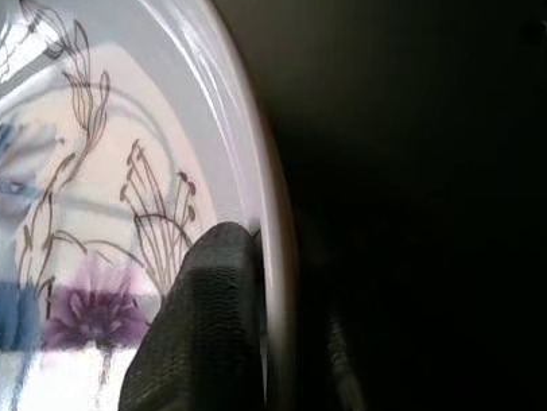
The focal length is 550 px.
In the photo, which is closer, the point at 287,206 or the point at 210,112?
the point at 287,206

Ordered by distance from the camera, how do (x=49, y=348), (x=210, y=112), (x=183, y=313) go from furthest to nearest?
(x=49, y=348) → (x=210, y=112) → (x=183, y=313)

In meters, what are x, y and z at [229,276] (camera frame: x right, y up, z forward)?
(-0.006, -0.010, 0.073)

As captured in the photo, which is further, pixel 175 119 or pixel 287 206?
pixel 175 119

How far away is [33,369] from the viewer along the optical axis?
130mm

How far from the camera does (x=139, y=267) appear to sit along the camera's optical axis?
0.120m

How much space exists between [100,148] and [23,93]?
1.64 inches

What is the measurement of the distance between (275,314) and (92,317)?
68 mm

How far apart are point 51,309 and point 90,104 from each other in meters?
0.055

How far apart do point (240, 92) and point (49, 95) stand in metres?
0.096

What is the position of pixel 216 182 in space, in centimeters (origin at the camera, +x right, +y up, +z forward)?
(-1.1, 0.5, 10.7)

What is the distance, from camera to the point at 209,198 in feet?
0.360

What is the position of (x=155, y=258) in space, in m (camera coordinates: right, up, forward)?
(-0.026, -0.012, 0.118)

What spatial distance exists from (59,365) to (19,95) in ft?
0.276

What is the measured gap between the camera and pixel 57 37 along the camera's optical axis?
146mm

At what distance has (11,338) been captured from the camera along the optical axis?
0.138 m

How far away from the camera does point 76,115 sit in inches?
5.78

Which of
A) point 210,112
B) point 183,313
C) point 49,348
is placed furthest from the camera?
point 49,348

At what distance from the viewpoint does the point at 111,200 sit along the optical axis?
13.2 centimetres

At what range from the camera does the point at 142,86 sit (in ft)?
0.424

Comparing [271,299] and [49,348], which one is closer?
[271,299]

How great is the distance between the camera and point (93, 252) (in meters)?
0.130

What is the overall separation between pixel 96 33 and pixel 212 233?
80 mm
